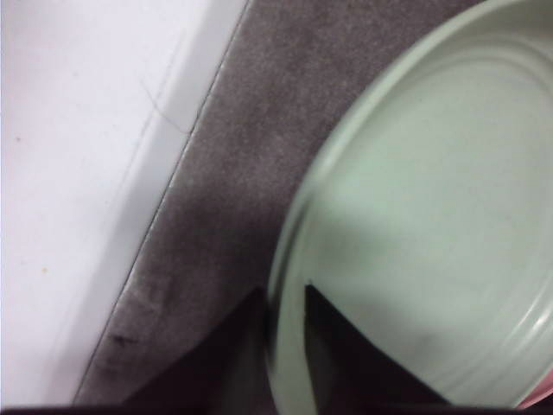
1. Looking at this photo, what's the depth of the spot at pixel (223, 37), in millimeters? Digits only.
151
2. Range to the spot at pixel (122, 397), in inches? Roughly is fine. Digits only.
7
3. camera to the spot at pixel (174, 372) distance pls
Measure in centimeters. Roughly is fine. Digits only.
8
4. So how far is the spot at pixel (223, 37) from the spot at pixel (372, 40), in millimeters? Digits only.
64
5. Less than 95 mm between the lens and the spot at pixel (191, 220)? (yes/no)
No
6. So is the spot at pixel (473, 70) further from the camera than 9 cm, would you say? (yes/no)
Yes
